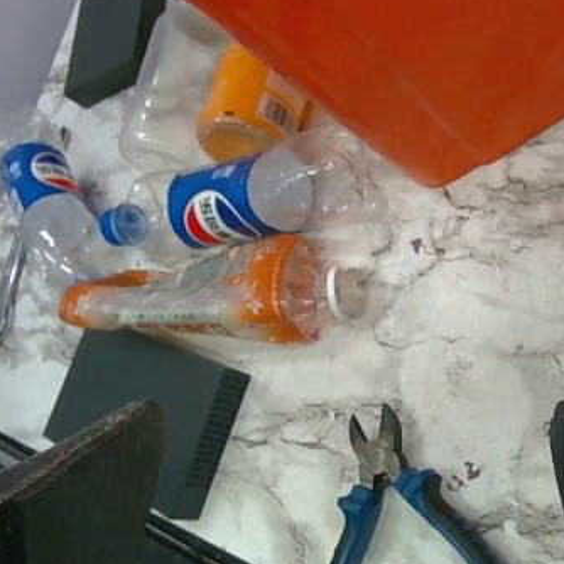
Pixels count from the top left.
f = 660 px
Along the approach direction, how far is the blue label @ (211, 213) past the fingertips? Answer: About 243 millimetres
How far would the fingers have to move in a straight line to touch the orange-tinted bottle @ (267, 289)? Answer: About 239 millimetres
What is the distance that the fingertips are from the blue-labelled bottle @ (301, 184)? Answer: About 261 millimetres
Which direction, left or right, aligns the end effector with the blue label @ (211, 213)? Answer: Left
